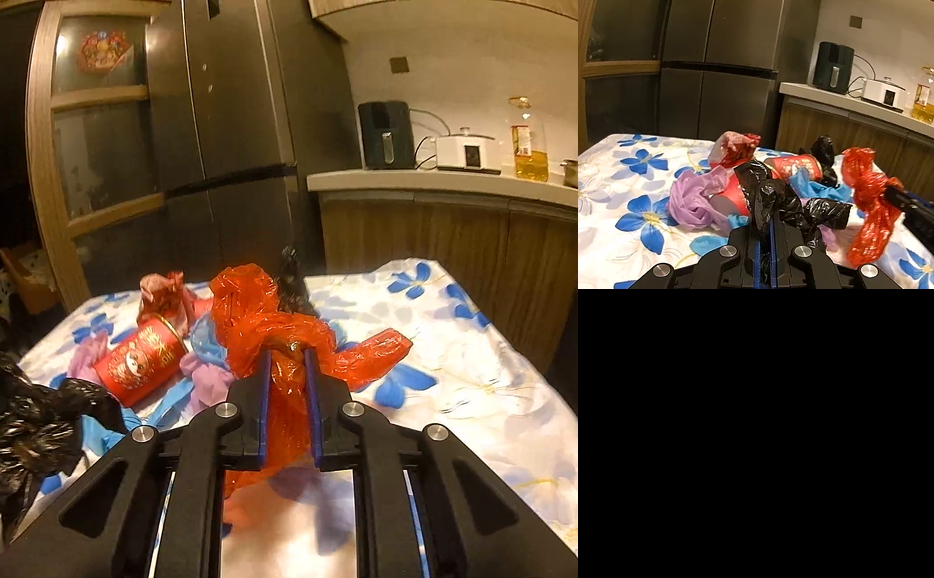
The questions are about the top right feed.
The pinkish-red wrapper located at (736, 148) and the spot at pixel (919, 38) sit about 153.1 centimetres from each other.
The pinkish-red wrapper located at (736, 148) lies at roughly 34.1 centimetres from the camera.
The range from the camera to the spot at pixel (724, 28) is 88.5 centimetres.
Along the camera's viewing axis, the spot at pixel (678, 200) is 23.0 centimetres out.
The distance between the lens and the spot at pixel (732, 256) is 7.3 centimetres.
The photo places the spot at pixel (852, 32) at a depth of 121.9 centimetres.
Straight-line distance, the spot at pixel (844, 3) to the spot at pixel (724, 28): 94.9 centimetres.
